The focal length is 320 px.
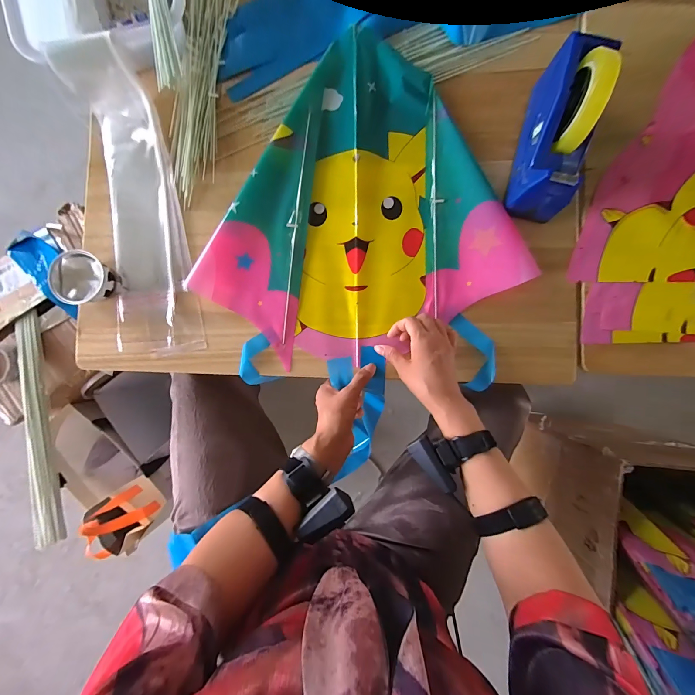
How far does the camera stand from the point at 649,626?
520 mm

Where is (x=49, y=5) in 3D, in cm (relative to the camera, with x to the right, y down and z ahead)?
(-47.2, -54.1, 50.5)

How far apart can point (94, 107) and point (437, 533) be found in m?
0.852

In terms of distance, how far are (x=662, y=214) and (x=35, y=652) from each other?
2.035 metres

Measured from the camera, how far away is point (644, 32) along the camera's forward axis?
19.01 inches

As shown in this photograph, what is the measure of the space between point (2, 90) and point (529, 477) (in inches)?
78.00

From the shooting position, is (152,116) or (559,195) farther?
(152,116)

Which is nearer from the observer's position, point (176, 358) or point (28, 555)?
point (176, 358)

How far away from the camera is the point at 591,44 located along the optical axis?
0.394m

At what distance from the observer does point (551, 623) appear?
0.906 ft

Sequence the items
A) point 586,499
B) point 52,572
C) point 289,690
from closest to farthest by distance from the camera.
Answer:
point 289,690 → point 586,499 → point 52,572

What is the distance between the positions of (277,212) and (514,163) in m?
0.371

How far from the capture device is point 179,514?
48.5 cm

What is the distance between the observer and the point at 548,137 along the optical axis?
1.374 feet

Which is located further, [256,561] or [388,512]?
[388,512]

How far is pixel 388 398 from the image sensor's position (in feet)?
3.453

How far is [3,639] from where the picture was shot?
1.085 metres

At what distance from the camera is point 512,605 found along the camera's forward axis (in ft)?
1.067

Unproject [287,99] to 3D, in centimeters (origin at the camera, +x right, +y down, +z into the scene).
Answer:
(-9.8, -40.3, 51.8)

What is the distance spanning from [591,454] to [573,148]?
0.547m

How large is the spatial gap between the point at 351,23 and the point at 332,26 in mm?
31

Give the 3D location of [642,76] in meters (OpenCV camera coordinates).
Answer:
(0.441, -0.405, 0.477)

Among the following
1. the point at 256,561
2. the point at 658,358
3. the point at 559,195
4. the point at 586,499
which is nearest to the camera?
the point at 256,561
